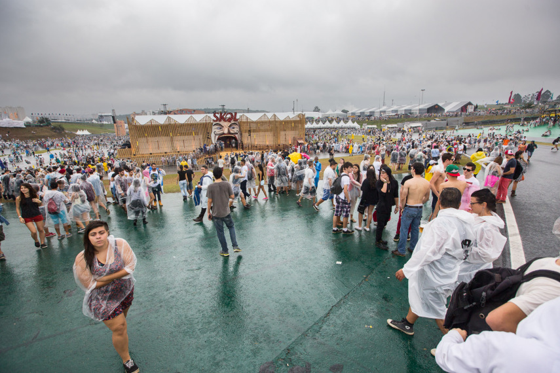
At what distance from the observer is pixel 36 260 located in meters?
5.47

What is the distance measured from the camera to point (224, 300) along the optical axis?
392 centimetres

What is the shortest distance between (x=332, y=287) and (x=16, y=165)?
36.2 metres

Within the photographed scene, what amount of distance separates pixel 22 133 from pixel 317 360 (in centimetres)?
8859

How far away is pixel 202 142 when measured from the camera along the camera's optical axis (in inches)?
1252

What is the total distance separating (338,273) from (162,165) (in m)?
25.0

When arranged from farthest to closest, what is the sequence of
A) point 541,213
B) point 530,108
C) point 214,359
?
point 530,108 → point 541,213 → point 214,359

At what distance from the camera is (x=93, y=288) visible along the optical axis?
8.50 feet

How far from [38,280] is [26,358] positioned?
228cm

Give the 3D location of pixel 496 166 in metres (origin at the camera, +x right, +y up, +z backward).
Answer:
(6.60, 0.61, -7.52)

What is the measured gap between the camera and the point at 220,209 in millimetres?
5070

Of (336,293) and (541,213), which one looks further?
(541,213)

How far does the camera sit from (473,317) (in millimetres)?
1668

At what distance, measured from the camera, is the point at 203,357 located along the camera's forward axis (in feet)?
9.53

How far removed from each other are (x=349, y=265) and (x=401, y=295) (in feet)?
3.54

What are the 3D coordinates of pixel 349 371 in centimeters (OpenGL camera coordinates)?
(75, -199, -265)

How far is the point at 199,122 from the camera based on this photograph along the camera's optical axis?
31.1 metres

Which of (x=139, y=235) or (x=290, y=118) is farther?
(x=290, y=118)

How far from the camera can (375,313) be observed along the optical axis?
3.49 metres

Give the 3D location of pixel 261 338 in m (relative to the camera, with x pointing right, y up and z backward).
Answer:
(-0.23, -1.94, -3.14)

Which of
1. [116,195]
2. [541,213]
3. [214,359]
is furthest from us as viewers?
[116,195]

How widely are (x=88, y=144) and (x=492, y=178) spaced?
72121 mm

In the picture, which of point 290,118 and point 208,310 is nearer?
point 208,310
